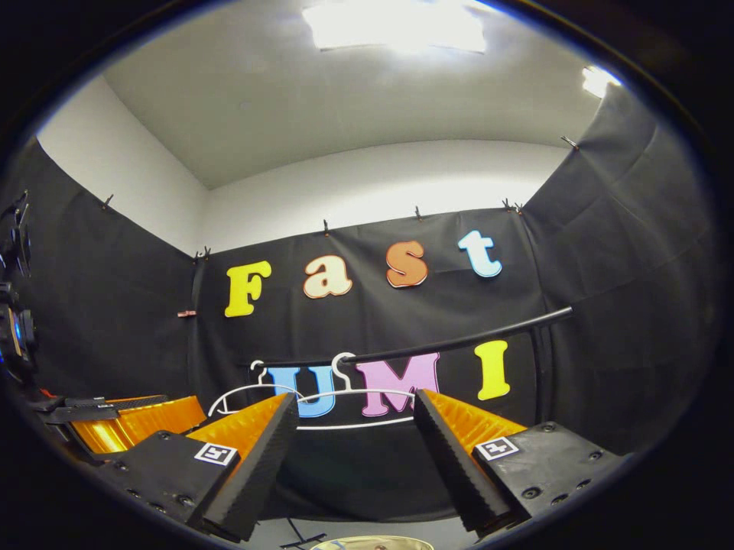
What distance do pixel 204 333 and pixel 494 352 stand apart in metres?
1.32

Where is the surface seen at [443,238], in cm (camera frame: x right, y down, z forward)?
(38.1, -20.6, 117.1)

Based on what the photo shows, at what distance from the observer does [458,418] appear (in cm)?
9.8

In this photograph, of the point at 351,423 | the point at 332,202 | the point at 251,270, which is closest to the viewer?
the point at 351,423

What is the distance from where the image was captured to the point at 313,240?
1186 mm

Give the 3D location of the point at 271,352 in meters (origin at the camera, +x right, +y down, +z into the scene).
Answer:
(-0.399, 0.373, 0.931)

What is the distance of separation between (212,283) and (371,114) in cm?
180.7

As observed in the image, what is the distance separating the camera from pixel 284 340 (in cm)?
95.7

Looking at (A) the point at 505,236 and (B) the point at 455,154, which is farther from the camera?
(B) the point at 455,154

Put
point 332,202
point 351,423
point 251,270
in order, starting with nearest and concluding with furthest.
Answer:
point 351,423
point 251,270
point 332,202

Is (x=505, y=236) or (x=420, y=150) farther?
(x=420, y=150)

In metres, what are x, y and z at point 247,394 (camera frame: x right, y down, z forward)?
(-0.524, 0.604, 0.871)

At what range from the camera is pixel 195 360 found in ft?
2.87

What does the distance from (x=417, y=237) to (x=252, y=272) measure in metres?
0.83

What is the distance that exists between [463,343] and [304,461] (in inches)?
38.95

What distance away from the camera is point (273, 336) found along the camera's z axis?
0.96 meters

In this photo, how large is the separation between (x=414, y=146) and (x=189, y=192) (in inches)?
81.38

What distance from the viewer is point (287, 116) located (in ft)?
4.76

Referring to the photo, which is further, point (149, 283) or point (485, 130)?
point (485, 130)

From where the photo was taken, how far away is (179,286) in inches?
38.37

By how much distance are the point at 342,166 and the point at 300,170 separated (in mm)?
365

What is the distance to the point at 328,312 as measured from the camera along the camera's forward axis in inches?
39.92

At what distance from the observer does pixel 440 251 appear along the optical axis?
1.13 metres
